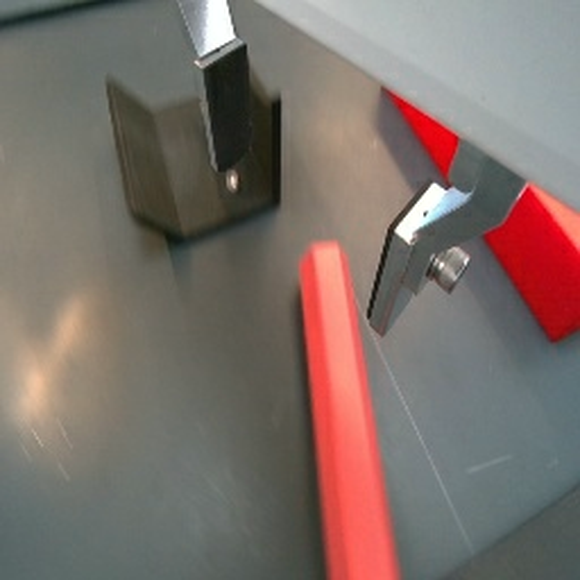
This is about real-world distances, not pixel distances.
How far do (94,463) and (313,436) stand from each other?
0.126 metres

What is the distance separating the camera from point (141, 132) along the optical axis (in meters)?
0.282

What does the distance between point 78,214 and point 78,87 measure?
0.127 m

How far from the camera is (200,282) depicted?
0.250m

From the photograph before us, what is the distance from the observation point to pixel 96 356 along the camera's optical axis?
0.225 metres

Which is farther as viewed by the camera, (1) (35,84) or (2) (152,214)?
(1) (35,84)

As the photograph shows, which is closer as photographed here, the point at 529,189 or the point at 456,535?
the point at 456,535

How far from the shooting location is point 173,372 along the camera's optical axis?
0.729 ft

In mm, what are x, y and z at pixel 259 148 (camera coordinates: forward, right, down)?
(270, -18, -81)

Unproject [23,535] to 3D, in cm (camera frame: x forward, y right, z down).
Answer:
(18.4, -13.6, 9.7)

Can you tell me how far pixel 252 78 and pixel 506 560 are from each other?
26.4cm

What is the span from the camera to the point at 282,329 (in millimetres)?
236

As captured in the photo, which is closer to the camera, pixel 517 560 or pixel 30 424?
pixel 517 560

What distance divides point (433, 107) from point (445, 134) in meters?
0.250

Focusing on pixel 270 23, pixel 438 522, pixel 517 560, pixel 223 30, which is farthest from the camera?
pixel 270 23

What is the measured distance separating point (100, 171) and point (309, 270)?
7.60 inches

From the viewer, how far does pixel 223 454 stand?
7.97 inches

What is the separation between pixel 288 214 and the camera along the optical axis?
277 millimetres

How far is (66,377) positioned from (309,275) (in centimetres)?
15.9

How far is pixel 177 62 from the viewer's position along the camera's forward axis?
0.356 metres

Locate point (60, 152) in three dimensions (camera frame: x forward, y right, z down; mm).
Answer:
(301, -192, -88)

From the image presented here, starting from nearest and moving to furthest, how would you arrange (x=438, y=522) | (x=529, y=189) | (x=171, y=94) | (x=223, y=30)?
(x=223, y=30), (x=438, y=522), (x=529, y=189), (x=171, y=94)

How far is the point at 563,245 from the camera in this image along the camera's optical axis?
0.213m
